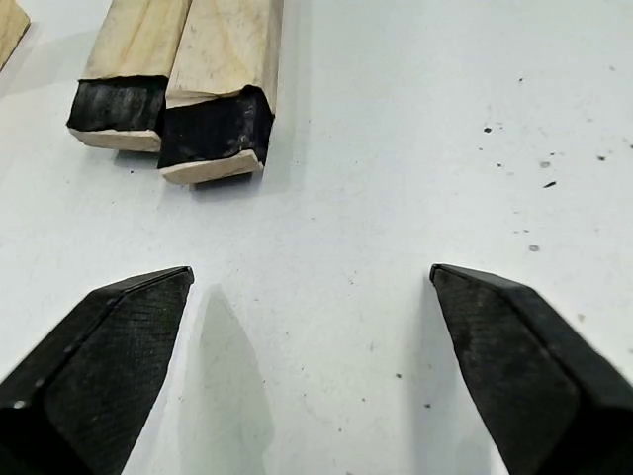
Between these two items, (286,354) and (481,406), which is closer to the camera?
(481,406)

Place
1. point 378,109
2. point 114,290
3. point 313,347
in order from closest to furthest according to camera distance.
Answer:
point 114,290
point 313,347
point 378,109

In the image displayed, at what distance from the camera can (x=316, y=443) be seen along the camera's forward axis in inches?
3.53

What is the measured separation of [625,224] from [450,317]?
0.072m

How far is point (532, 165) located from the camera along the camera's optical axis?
11.3cm

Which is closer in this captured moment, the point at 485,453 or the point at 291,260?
the point at 485,453

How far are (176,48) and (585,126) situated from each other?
0.556ft

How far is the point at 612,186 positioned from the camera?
0.351 ft

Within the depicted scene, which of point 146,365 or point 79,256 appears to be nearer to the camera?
point 146,365

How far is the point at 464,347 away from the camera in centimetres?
8.7

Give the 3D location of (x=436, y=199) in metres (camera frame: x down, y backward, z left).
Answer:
(-0.021, -0.113, -0.046)

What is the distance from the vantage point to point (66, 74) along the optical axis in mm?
167

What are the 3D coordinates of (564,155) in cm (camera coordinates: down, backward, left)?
(-3.8, -11.3, -9.5)

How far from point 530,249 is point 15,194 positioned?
22.1 cm

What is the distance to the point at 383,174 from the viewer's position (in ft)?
0.390

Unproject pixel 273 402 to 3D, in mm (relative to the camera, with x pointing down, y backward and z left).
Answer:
(46, -95, 13)

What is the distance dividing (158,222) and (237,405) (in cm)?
7.9

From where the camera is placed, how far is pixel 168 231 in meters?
0.122

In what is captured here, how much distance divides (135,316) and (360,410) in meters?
0.068

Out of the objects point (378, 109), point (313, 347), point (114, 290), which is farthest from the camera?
point (378, 109)

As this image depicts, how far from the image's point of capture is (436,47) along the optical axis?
138mm

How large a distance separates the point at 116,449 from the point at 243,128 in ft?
0.322

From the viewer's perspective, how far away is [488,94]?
0.127 meters
